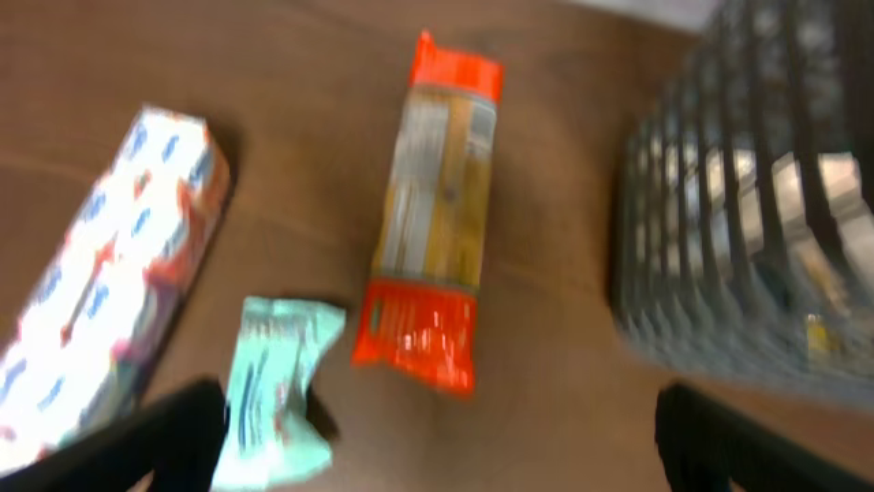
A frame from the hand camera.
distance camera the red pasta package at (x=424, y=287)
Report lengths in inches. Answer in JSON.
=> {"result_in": 13.2}
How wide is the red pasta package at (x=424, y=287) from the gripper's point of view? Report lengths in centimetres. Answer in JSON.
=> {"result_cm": 8.5}
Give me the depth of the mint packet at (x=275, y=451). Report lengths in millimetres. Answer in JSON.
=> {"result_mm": 268}
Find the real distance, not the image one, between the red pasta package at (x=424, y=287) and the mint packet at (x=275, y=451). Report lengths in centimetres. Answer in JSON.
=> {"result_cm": 14.5}
